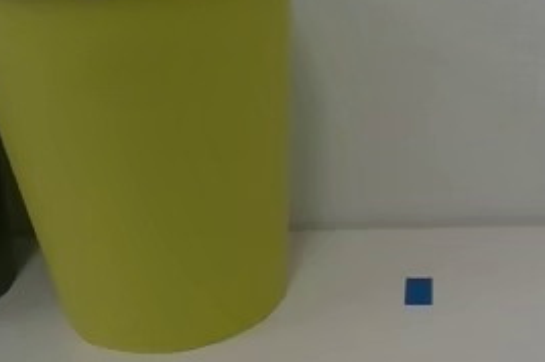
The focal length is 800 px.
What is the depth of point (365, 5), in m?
0.57
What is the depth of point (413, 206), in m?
0.64
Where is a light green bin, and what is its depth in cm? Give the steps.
Location: (153, 153)
Edge pixels: (9, 155), (290, 138)
Size in the image = sqrt((290 - 9)^2 + (155 - 138)^2) = 282 px
Actual size ≈ 16.5 cm
Distance from the camera = focal length * actual size / size in the image = 800 * 16.5 / 282 = 46.8 cm
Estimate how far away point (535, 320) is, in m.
0.52
